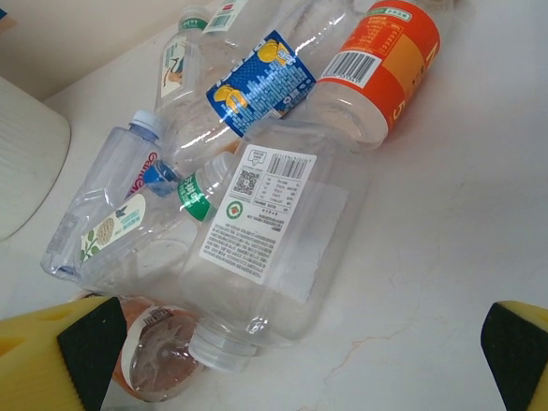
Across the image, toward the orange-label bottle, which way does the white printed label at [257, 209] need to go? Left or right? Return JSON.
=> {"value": "right"}
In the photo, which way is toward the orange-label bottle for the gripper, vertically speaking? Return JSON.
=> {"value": "up"}
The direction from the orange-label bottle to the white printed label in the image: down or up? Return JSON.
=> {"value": "down"}
